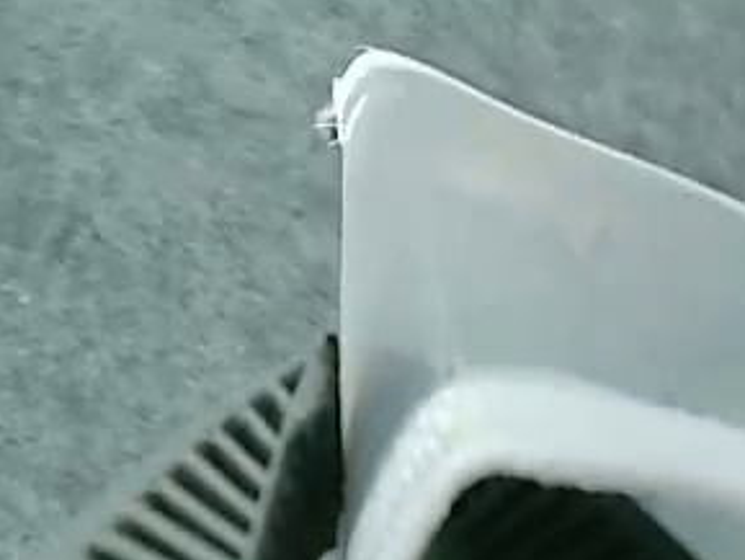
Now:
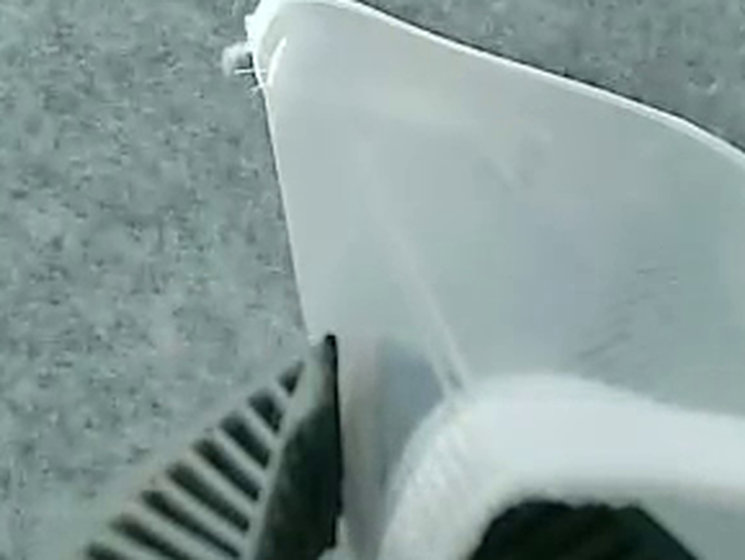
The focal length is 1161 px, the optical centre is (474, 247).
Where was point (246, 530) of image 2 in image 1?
on the gripper
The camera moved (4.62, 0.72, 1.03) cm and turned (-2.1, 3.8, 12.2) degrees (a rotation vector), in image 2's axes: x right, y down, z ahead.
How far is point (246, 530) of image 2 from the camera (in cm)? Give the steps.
In image 1: it moves with the camera, so can't triangulate
Depth by eye ≈ 10.1 cm
